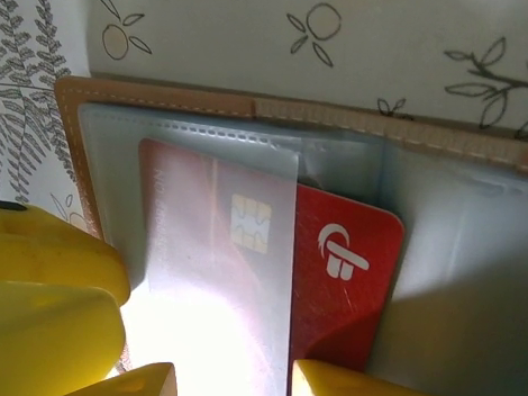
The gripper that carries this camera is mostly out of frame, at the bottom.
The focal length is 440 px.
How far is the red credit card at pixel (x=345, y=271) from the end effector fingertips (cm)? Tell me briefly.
About 3.4 centimetres.
